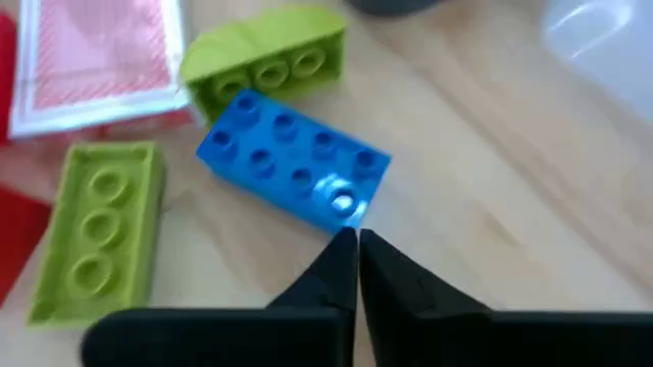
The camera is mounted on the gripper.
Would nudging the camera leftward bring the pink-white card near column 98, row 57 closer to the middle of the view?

yes

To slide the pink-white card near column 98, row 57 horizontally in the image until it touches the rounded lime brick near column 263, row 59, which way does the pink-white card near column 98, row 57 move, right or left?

right

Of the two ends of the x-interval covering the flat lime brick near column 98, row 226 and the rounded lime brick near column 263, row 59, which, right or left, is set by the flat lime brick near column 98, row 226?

left

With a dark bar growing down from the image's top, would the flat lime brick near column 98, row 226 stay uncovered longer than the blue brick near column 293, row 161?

yes

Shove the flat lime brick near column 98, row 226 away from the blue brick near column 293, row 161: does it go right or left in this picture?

left

